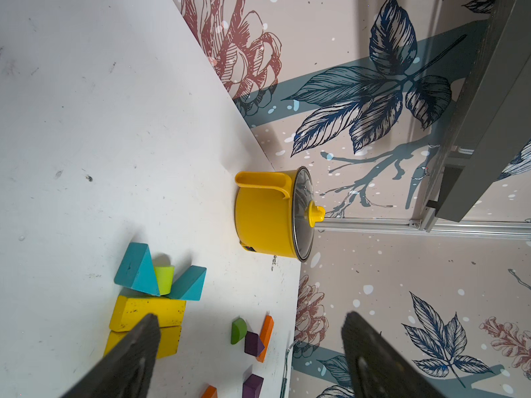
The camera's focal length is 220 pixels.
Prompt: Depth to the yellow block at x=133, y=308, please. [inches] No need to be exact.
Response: Approximately 9in.

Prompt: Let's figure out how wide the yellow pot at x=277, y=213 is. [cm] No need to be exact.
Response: Approximately 17cm.

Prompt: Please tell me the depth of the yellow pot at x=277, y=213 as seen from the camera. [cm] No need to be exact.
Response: Approximately 39cm.

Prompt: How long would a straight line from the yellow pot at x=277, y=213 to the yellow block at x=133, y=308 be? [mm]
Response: Approximately 240mm.

